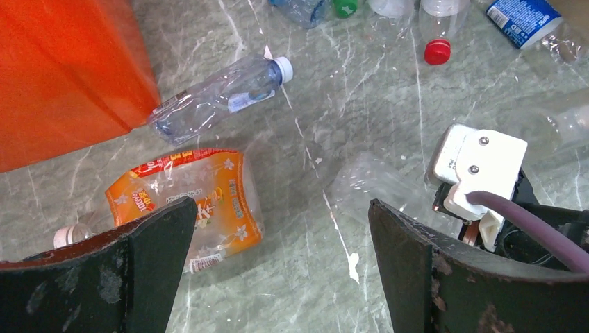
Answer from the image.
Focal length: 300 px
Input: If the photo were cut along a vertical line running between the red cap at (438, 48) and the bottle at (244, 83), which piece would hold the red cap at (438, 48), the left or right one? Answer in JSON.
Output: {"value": "right"}
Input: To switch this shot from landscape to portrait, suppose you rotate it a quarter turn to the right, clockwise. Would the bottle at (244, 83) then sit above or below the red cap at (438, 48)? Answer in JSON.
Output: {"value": "above"}
